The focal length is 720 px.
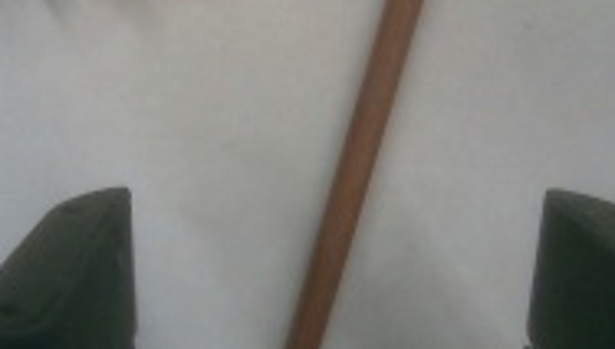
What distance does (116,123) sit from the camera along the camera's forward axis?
0.14 metres

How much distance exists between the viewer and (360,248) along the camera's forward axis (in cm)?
13.7

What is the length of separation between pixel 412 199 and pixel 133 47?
0.06 metres

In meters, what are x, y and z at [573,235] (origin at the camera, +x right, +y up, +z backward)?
(0.033, -0.008, -0.090)

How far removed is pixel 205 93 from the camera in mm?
141

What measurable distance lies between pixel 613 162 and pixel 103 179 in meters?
0.10

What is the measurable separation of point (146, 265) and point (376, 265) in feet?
0.14

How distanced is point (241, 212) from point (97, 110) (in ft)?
0.12

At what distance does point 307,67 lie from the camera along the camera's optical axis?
142 mm

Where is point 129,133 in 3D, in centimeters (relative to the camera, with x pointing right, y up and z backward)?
(-3.5, 0.8, -13.9)

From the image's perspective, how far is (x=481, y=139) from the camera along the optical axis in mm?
141

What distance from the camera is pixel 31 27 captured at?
14.2 centimetres

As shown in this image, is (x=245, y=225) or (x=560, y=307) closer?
(x=560, y=307)

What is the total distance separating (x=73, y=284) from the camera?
0.07 meters

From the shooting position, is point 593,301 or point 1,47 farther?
point 1,47

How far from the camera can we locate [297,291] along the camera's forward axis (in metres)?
0.14

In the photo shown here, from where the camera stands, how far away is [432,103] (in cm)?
14.2

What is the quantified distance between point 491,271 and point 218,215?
0.05 metres

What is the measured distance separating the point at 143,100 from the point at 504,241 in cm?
7.5

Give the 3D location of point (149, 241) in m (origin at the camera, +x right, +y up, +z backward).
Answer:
(-0.031, -0.013, -0.136)
